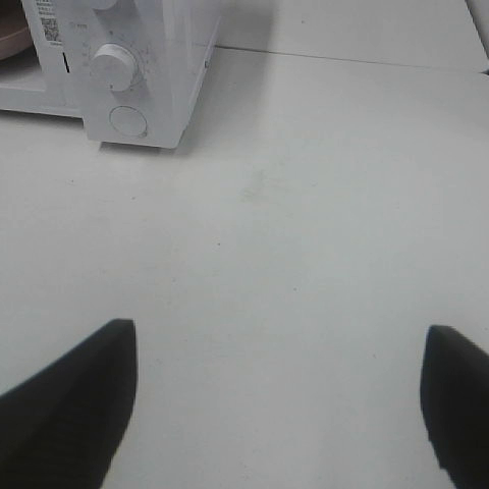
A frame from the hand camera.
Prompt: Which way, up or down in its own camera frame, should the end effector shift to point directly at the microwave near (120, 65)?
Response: Up.

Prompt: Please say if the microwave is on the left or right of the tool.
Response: Left.

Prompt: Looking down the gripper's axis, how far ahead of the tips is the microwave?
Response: 0.361 meters.

